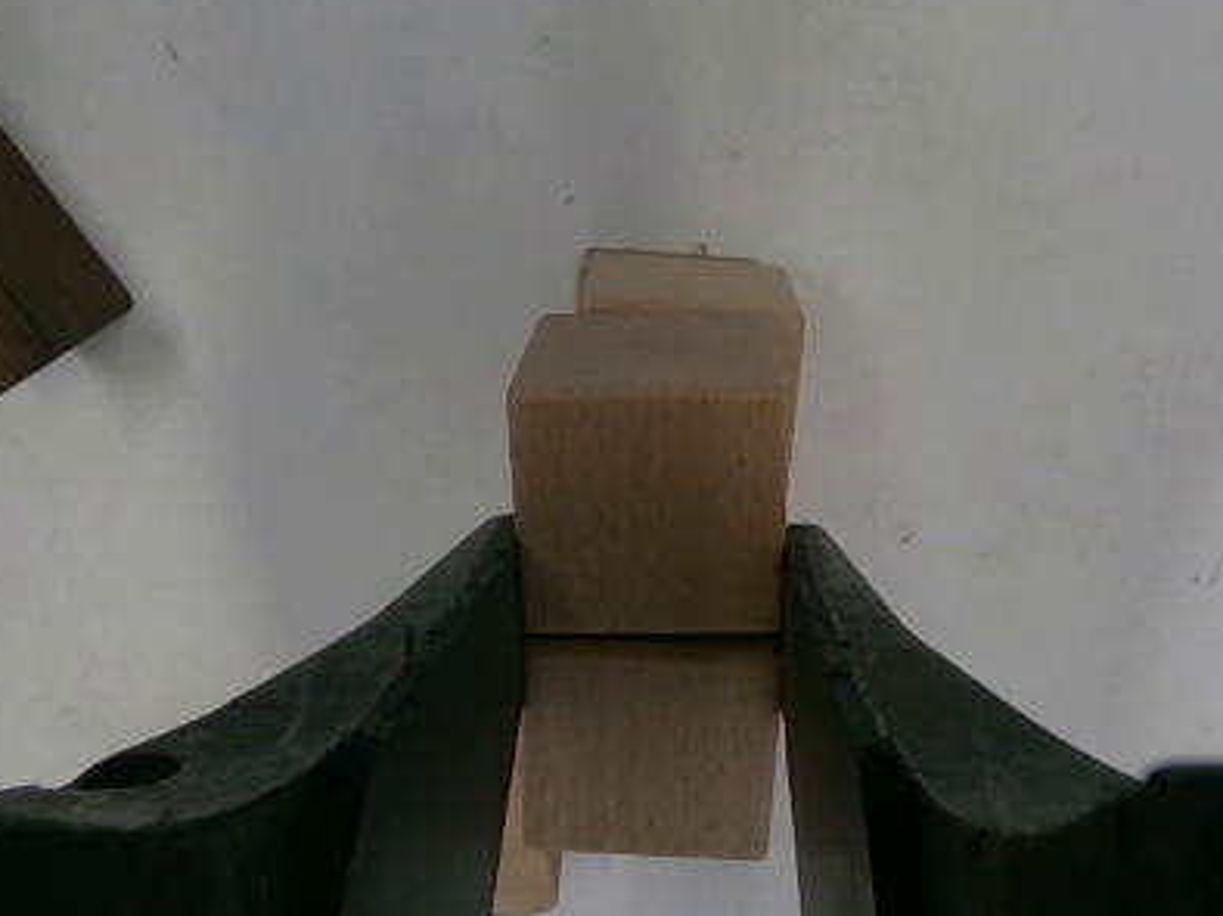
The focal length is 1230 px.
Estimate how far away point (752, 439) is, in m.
0.130
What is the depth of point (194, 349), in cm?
20.4
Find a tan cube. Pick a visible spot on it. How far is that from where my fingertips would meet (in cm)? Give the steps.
Where the fingertips would meet: pixel (654, 548), depth ≈ 14.9 cm
Tan cube: pixel (650, 420), depth ≈ 13.0 cm
Forward = object depth - fingertip depth = 13.0 - 14.9 = -1.9 cm
Right of the fingertips ≈ 0.0 cm
Down from the fingertips ≈ -1.6 cm
Straight-line distance = sqrt(forward^2 + right^2 + down^2) = sqrt((-1.9)^2 + 0.0^2 + (-1.6)^2) = 2.5 cm
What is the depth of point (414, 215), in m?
0.198
